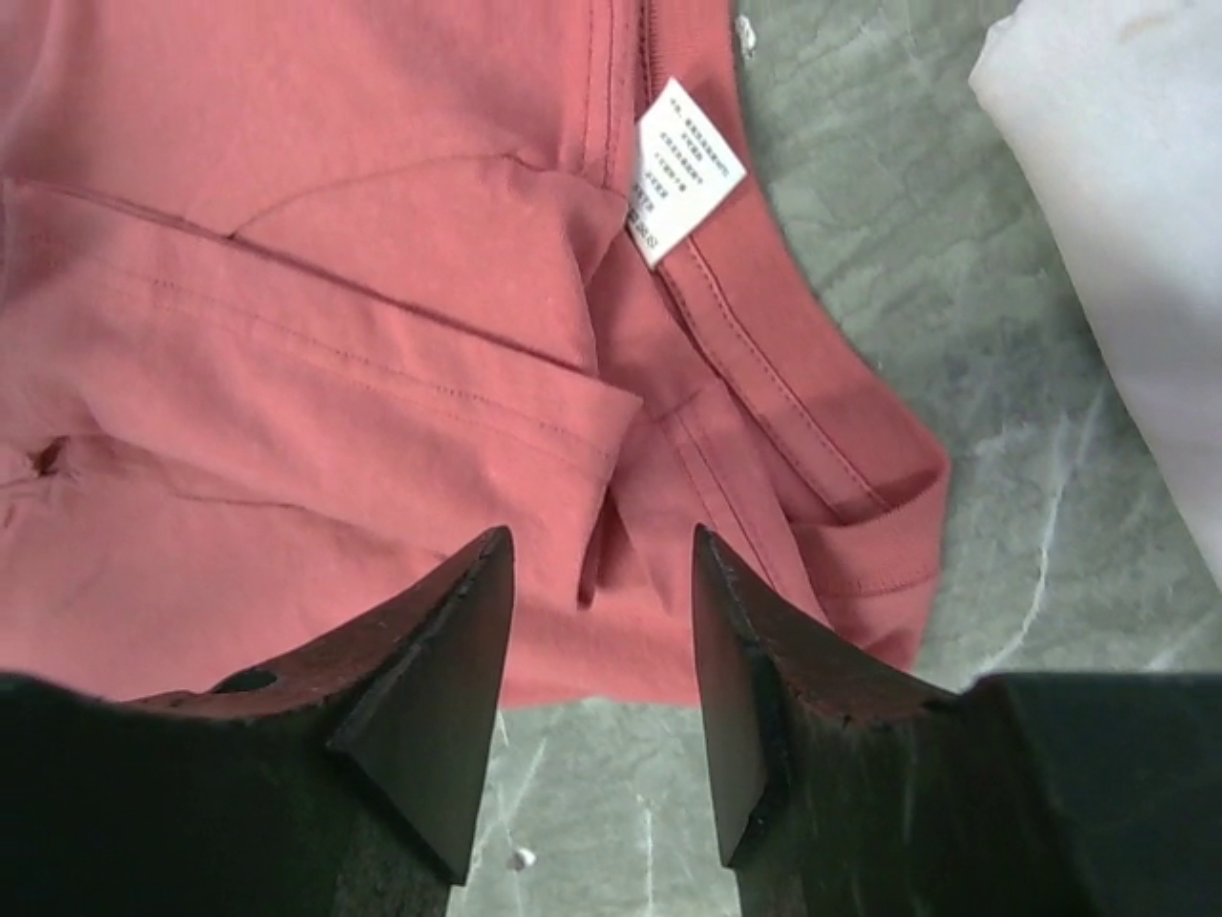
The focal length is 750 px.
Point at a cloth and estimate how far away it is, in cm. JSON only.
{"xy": [337, 319], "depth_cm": 19.6}
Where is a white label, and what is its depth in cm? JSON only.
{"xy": [690, 167], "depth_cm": 16.1}
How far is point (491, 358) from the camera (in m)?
0.182
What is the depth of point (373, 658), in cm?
8.4
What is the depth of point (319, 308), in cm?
19.7
